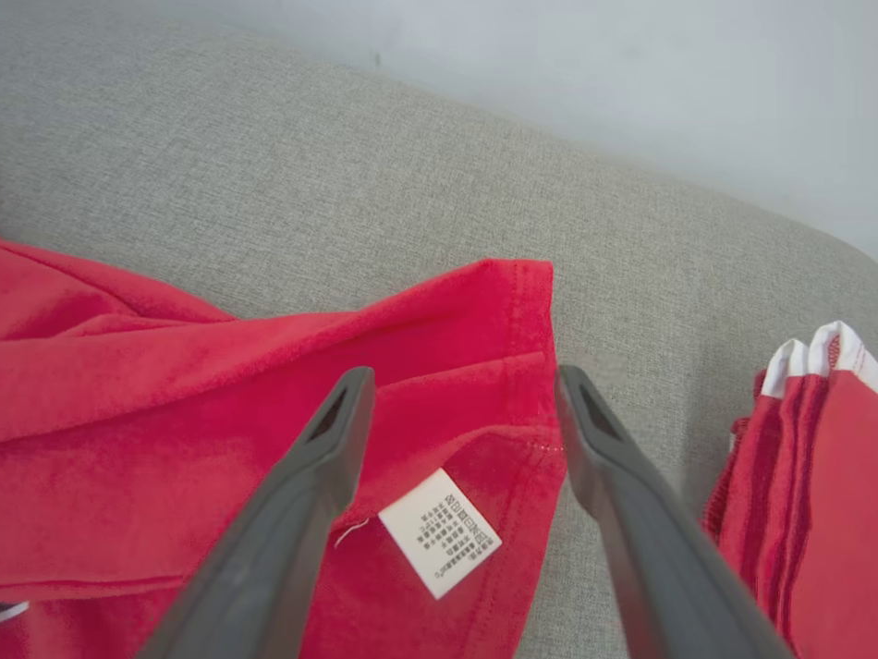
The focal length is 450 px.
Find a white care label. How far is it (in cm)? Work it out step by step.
Pixel: (438, 533)
Edges: (409, 493), (470, 571)
Size in pixels = sqrt((470 - 409)**2 + (571 - 493)**2) = 99 px
Physical size ~ 2.9 cm
Distance = focal length * physical size / size in pixels = 450 * 2.9 / 99 = 13.2 cm
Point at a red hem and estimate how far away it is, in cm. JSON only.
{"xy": [525, 352], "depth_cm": 18.7}
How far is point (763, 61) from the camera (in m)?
0.320
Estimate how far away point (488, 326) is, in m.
0.189
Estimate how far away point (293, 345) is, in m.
0.149
